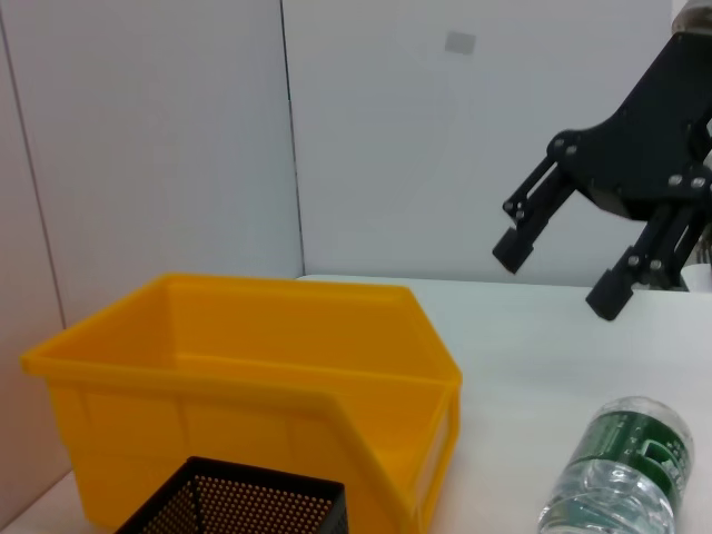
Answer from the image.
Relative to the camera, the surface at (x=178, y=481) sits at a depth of 28 centimetres.
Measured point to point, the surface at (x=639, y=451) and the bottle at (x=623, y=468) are 2 centimetres apart.
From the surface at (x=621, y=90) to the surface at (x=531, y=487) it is 44 centimetres.
